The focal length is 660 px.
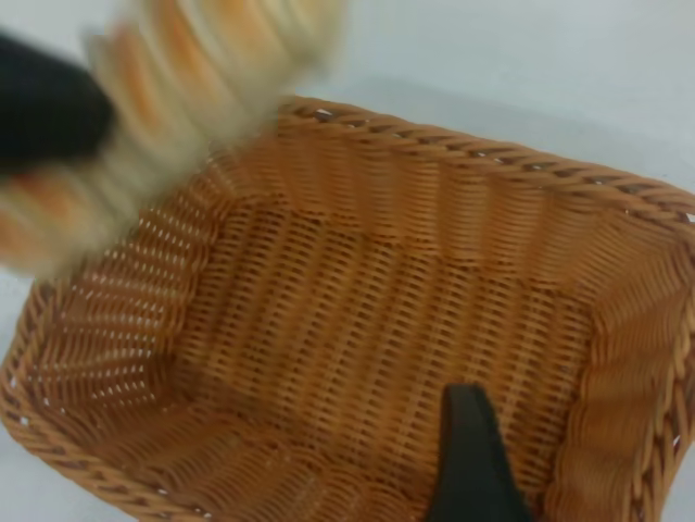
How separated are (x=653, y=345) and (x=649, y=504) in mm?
68

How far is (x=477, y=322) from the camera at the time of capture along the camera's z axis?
34.4 centimetres

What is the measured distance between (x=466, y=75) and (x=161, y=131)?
0.252 metres

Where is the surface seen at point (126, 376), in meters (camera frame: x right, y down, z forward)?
(-0.119, 0.061, 0.365)

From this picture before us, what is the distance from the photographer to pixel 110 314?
0.353 meters

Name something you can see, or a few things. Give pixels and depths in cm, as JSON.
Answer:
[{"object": "basket", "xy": [414, 325], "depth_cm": 35.2}, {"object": "bread", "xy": [162, 120], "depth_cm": 18.3}]

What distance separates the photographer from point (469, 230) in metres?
0.331

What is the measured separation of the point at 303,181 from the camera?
0.363m

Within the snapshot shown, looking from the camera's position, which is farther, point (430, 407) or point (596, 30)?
point (596, 30)

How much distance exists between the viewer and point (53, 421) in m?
0.311

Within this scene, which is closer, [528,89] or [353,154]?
[353,154]

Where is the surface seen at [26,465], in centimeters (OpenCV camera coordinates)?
(-19.1, 12.1, 40.4)

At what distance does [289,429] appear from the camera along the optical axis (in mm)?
358

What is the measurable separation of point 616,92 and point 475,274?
12.7 cm

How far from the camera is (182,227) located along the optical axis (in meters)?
0.381

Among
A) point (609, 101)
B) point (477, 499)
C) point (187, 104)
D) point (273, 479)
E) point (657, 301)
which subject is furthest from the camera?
point (609, 101)

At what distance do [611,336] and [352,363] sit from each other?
0.130 m

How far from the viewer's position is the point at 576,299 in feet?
1.099
